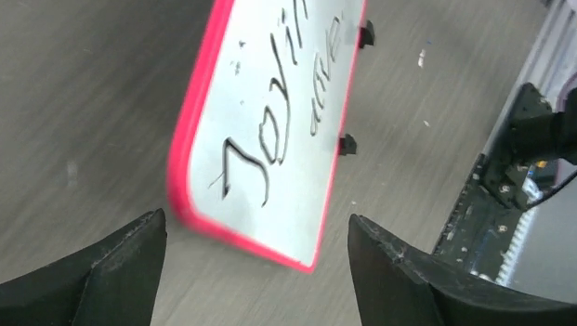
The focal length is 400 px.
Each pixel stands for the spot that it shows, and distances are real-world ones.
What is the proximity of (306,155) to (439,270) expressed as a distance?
217 millimetres

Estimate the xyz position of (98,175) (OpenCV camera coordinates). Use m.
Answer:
(-0.168, 0.011, 0.344)

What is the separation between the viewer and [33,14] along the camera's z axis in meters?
0.34

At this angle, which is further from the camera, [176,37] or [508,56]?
[508,56]

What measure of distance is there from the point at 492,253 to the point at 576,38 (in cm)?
44.0

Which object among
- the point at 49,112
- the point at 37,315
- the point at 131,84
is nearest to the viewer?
the point at 37,315

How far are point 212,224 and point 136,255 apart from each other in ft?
0.17

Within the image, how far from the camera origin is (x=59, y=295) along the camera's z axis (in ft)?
0.23

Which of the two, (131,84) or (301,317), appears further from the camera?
(301,317)

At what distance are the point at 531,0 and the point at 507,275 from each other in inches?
17.62

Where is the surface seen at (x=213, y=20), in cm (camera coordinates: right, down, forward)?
(-2.7, -5.1, 14.5)

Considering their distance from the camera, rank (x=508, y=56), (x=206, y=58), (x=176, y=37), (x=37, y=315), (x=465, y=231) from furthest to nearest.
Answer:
(x=508, y=56) > (x=465, y=231) > (x=176, y=37) > (x=206, y=58) > (x=37, y=315)

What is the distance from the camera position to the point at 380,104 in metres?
0.50

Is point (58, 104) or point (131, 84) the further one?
point (131, 84)

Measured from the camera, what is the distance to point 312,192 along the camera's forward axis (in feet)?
1.14

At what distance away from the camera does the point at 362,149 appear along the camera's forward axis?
1.579ft

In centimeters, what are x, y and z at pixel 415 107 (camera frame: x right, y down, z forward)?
(16.3, -7.1, 53.0)

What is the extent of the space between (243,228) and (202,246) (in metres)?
0.20

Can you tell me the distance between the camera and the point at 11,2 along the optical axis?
1.084 feet

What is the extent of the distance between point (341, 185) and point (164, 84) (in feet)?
0.72

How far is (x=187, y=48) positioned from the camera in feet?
1.31

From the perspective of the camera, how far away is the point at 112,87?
36.0 centimetres

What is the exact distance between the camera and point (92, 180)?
0.34 m
